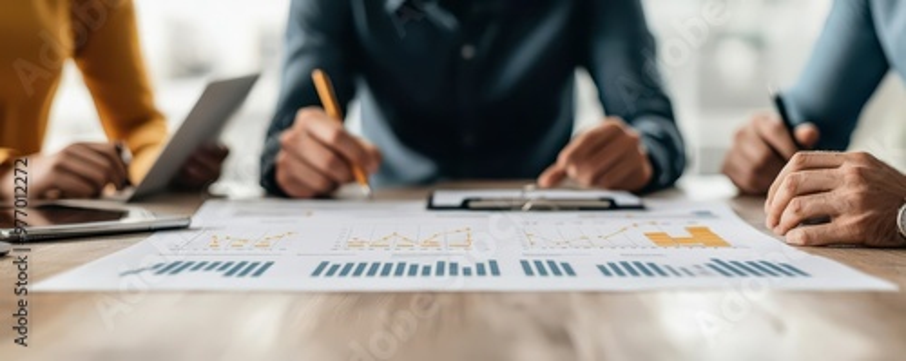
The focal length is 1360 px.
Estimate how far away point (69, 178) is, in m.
1.415
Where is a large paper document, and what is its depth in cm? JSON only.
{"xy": [457, 251], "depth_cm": 105.3}
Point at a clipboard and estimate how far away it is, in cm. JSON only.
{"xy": [533, 200], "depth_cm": 130.4}
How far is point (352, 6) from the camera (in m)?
1.801
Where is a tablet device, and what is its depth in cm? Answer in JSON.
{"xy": [192, 133], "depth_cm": 144.5}
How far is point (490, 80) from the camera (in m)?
1.828
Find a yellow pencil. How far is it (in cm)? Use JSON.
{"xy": [337, 115], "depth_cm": 148.5}
